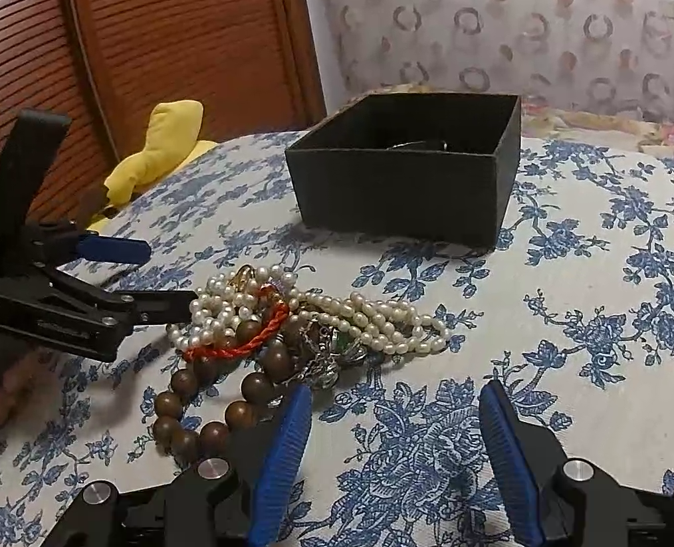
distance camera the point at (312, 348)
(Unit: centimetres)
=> 16.1 cm
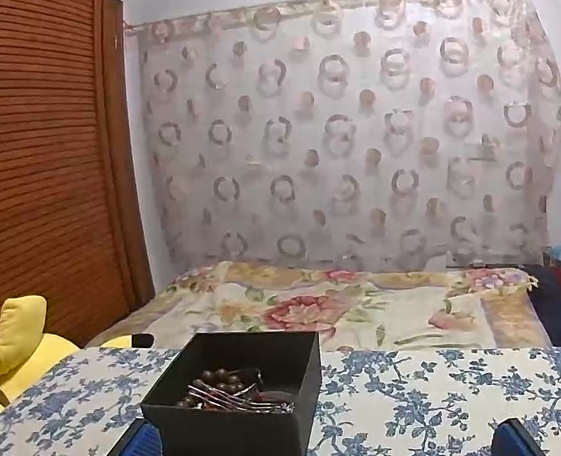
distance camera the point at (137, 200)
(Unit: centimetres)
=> 233.2 cm
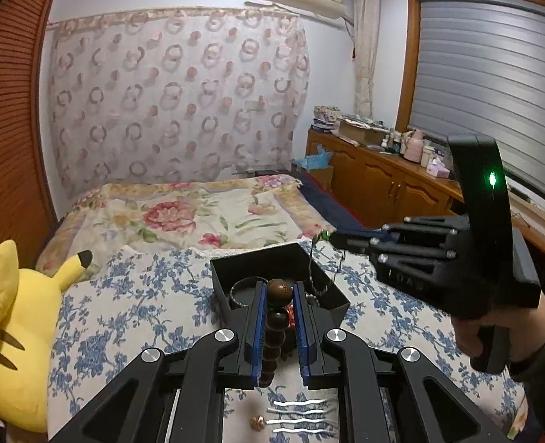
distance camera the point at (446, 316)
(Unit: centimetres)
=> 29.3 cm
